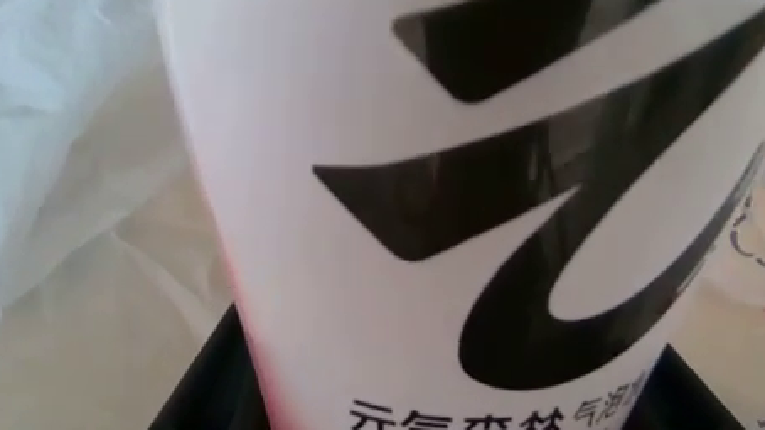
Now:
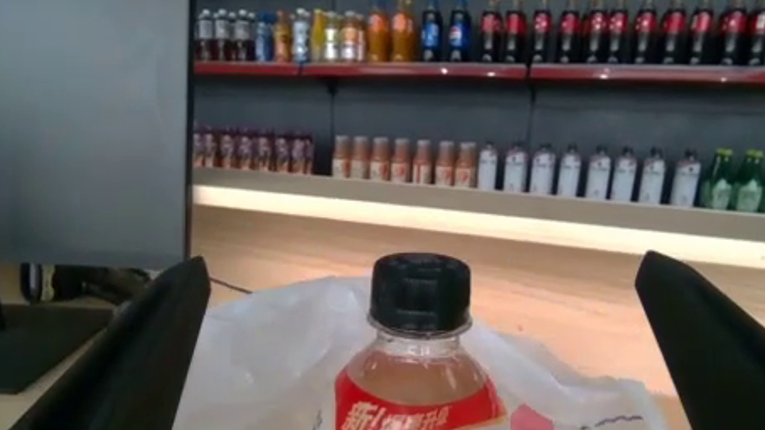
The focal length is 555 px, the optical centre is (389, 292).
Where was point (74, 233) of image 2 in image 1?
out of view
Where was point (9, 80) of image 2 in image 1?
out of view
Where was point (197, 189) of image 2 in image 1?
out of view
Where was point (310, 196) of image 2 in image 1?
out of view
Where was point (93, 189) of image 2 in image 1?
out of view
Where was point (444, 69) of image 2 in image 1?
out of view
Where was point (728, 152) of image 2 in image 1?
out of view
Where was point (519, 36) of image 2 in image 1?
out of view
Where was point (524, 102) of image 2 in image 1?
out of view
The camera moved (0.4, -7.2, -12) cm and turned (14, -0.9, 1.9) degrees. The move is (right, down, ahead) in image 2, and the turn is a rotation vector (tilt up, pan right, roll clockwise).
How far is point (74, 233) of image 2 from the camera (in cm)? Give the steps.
Match in image 1: out of view, so can't triangulate
Estimated depth ≈ 52.3 cm
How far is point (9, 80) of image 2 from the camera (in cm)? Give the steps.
Match in image 1: out of view, so can't triangulate
Estimated depth ≈ 51.4 cm
